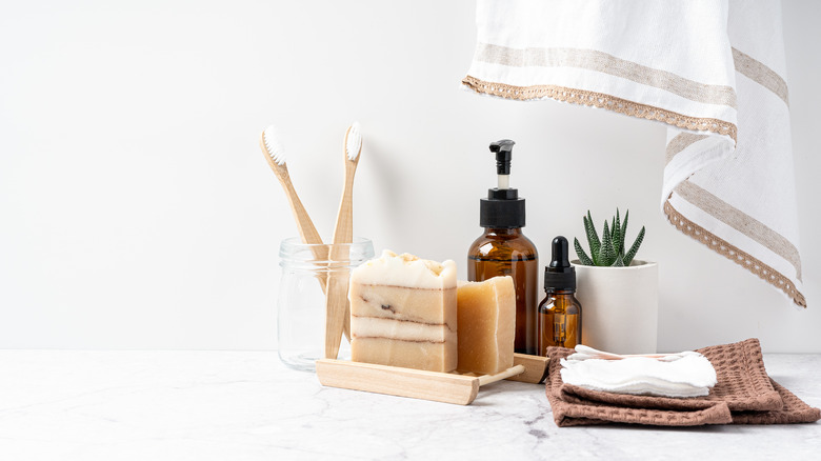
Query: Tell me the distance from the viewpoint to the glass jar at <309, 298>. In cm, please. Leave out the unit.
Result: 95
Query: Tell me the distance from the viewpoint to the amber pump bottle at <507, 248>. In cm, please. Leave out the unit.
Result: 90
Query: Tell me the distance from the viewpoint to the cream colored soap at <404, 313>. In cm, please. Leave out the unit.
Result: 85
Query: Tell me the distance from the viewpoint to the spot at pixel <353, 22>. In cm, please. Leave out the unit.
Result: 98
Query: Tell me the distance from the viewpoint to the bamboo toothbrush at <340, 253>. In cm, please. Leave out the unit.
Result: 93
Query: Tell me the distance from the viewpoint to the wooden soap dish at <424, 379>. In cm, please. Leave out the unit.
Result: 83
